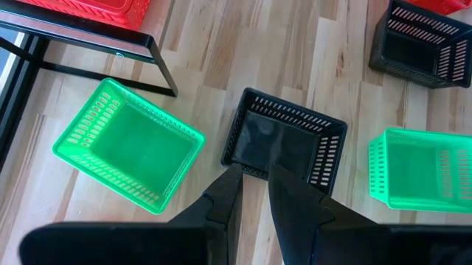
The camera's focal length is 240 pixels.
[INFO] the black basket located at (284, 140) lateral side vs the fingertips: right
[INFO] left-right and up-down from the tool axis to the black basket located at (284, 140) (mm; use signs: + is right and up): (63, -82)
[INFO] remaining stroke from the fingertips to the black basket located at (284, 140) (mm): 257
